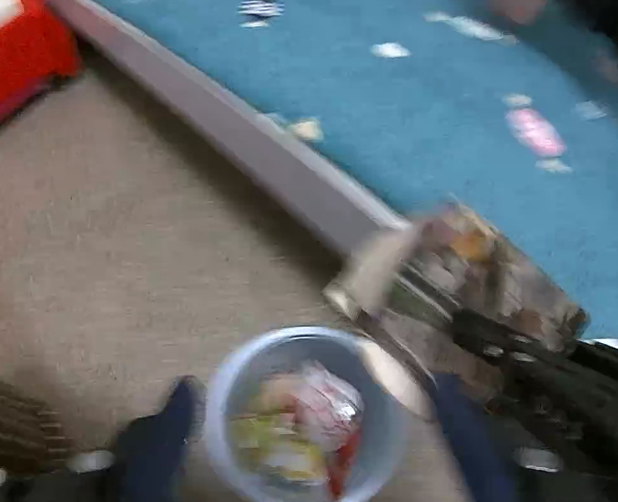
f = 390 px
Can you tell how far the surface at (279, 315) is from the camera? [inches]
31.0 in.

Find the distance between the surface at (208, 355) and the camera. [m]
0.739 m.

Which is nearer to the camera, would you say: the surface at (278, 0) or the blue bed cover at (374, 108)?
The blue bed cover at (374, 108).

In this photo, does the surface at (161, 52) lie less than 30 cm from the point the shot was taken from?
No.

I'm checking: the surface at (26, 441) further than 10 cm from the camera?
Yes.

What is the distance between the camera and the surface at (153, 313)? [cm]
76.8 cm.

